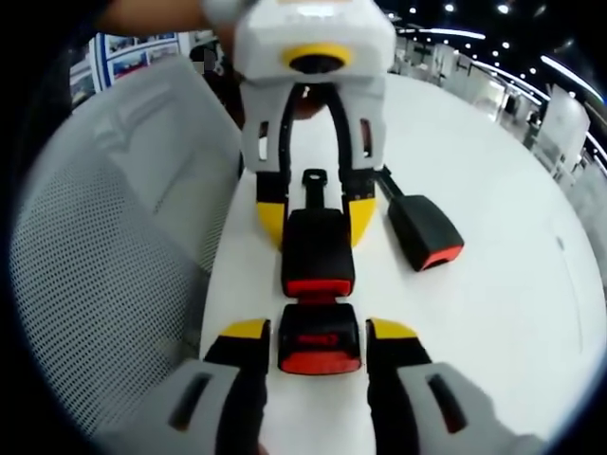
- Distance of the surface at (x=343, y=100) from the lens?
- Approx. 0.10 m.
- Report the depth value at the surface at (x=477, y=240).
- Approx. 0.17 m.
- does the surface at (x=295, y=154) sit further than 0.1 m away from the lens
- Yes.
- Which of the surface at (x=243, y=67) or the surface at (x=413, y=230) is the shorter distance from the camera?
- The surface at (x=243, y=67).
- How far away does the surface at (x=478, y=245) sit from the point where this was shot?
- Approx. 0.17 m.
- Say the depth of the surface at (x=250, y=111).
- Approx. 0.11 m.
